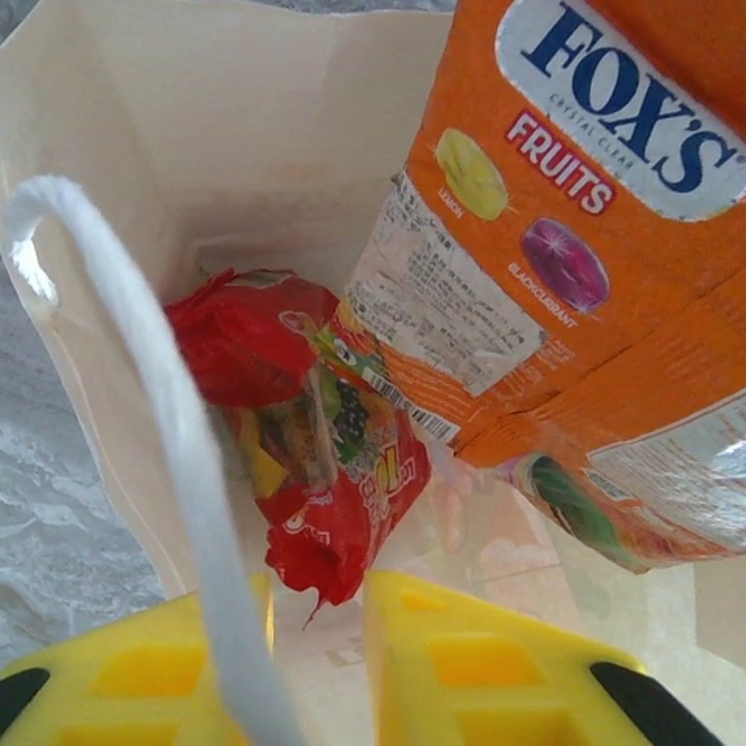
- the red glossy foil packet seen at (338, 465) lateral offset from jaws: right 1.1 cm
- gripper advance needed to reach the bag seen at (283, 185): 18.2 cm
- the red glossy foil packet seen at (338, 465) range from camera: 26.4 cm
- the orange packet seen at (586, 202) left or right of hand: right
- the bag seen at (283, 185) left-right offset from the gripper axis: left 1.2 cm
- forward reach from fingertips to the orange packet seen at (586, 202): 3.3 cm
